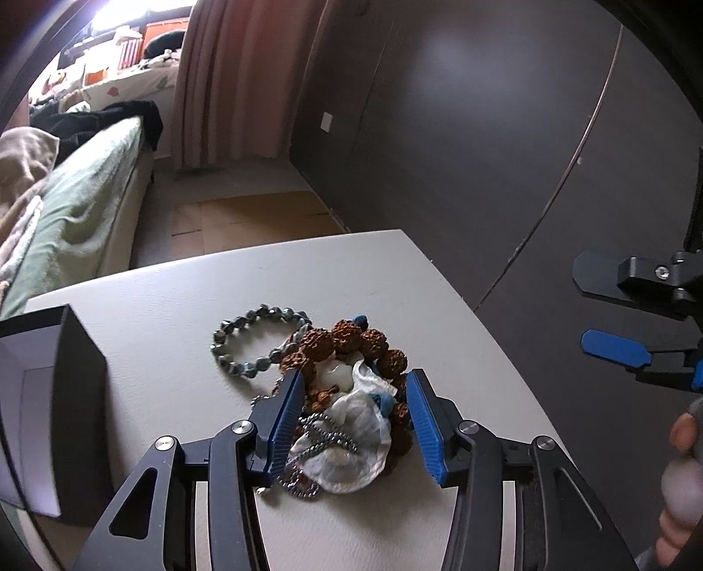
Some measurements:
[request] Tell me the distance between the camera and point (331, 204).
[reply] ~113.2 cm.
[request] Let me know the depth of point (372, 354).
[reply] ~15.2 cm.
[request] How far from the camera would you say point (230, 366) is?
[reply] ~14.8 cm.
[request] Which of point (235, 167) and point (436, 81) is the camera farther from?
[reply] Point (235, 167).
[request] Point (563, 341) — depth?
[reply] ~42.8 cm.
[request] How far into the scene is point (376, 228), counting from the camera?
[reply] ~89.9 cm.
[request] Let me check the distance from point (372, 354) to point (230, 366).
[reply] ~8.5 cm.
[request] Report the point-to-point distance between point (331, 204) and point (376, 228).
[reply] ~34.3 cm.
